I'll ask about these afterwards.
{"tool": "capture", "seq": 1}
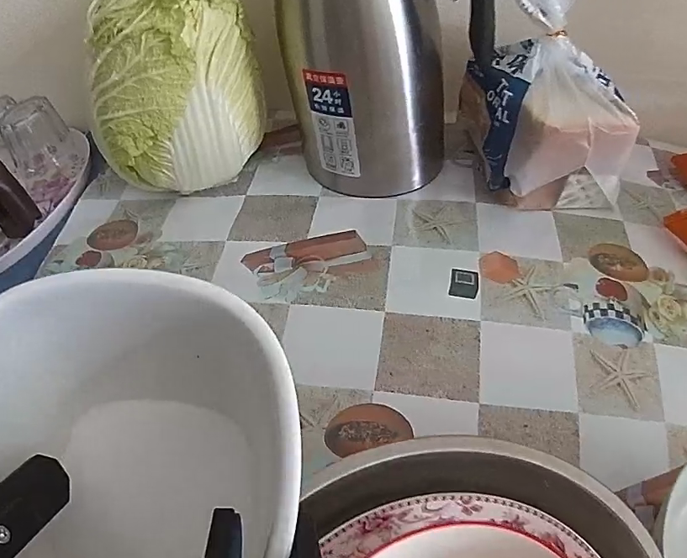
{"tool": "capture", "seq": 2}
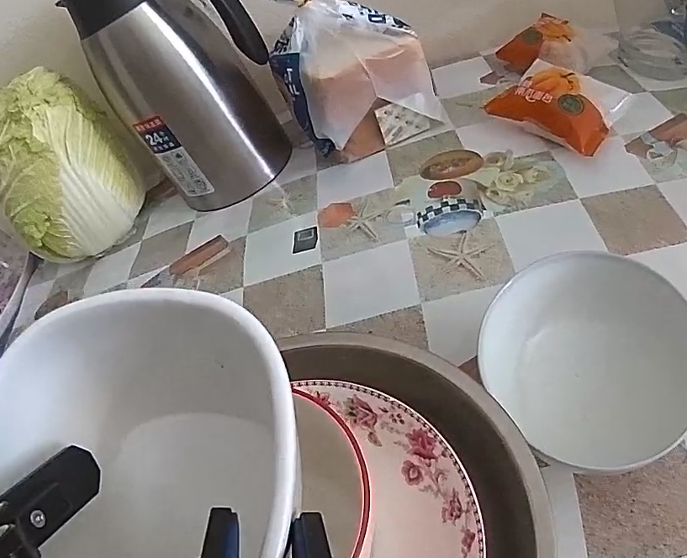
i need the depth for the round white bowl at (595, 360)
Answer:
Its depth is about 24.6 centimetres.
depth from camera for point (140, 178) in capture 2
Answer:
That's 52.8 centimetres.
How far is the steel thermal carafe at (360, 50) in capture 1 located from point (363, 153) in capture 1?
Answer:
I'd say 8.8 centimetres.
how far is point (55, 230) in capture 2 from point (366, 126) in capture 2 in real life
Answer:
Around 31.7 centimetres, point to point.
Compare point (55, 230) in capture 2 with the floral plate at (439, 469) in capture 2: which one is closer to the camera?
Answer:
I'd say the floral plate at (439, 469) in capture 2.
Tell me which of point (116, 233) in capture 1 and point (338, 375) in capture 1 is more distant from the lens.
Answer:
The more distant is point (116, 233) in capture 1.
